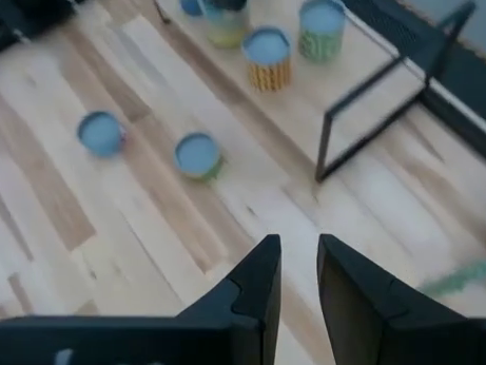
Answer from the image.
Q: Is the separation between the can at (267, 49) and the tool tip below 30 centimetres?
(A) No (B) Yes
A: A
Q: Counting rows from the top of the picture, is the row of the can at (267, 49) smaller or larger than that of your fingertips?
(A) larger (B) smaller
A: B
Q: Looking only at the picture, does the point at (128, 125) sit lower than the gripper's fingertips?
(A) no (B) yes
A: A
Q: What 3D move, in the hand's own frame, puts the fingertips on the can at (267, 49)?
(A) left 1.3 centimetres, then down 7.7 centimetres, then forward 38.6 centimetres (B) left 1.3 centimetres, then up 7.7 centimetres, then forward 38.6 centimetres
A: B
